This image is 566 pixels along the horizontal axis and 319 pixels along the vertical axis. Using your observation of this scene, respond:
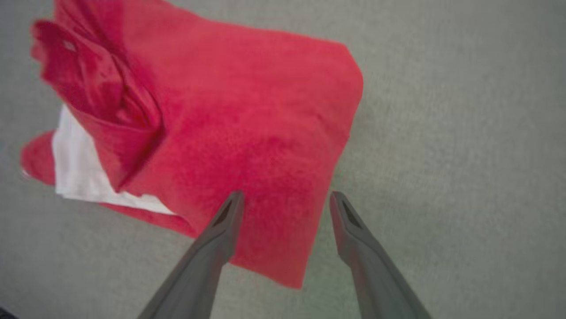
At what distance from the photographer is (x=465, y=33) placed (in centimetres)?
19.9

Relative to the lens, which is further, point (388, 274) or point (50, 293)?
point (50, 293)

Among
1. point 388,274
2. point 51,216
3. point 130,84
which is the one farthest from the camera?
point 51,216

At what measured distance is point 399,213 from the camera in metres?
0.159

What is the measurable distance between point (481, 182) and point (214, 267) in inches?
7.97

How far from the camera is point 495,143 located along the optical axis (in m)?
0.173

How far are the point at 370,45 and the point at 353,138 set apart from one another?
0.088 m

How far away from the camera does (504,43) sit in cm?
19.9

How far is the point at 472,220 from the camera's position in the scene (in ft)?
0.523

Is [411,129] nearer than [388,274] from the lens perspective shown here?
No

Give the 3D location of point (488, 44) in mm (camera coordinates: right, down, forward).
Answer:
(198, -109, 198)

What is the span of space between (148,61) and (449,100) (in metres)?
0.230

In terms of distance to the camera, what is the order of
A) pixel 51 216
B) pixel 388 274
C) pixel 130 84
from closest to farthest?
1. pixel 388 274
2. pixel 130 84
3. pixel 51 216

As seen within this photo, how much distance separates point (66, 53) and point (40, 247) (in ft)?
0.485

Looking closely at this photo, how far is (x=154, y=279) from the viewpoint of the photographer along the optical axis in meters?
0.153

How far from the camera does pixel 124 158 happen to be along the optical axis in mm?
123

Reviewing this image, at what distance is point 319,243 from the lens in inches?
6.15

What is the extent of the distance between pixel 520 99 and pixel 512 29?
78 mm

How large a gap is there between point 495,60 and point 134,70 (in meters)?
0.300

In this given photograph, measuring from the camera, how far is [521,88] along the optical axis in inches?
7.39

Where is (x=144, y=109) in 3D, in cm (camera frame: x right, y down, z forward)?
(-8.0, -2.9, 12.7)

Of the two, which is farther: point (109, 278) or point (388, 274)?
point (109, 278)

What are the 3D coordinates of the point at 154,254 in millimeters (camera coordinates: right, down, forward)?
(-92, 69, 156)
